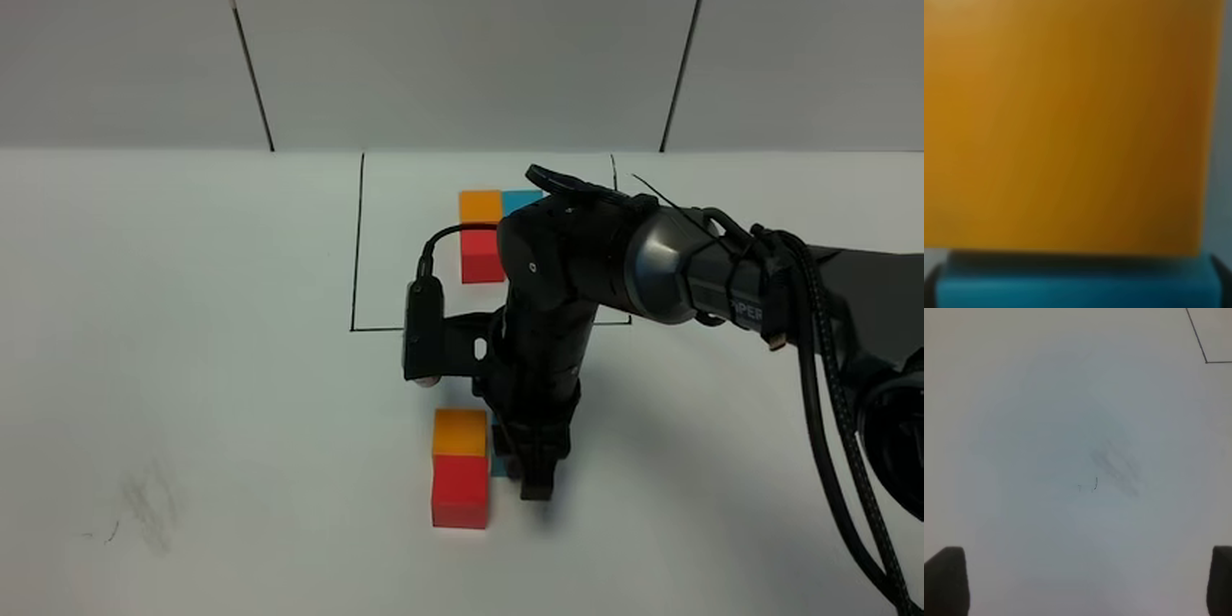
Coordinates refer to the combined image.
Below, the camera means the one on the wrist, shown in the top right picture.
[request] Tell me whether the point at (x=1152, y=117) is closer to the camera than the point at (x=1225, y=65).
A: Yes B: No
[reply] A
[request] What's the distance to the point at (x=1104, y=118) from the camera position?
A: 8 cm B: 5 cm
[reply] A
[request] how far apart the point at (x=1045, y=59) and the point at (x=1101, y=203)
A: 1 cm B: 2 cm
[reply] B
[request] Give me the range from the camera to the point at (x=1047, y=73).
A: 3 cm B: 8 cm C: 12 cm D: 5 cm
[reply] B
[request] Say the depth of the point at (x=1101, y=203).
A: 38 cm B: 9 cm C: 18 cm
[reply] B
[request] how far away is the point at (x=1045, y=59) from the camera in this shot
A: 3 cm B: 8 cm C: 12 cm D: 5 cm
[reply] B
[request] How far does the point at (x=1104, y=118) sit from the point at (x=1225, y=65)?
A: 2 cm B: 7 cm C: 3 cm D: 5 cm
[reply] D
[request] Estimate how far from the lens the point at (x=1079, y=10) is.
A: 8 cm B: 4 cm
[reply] A
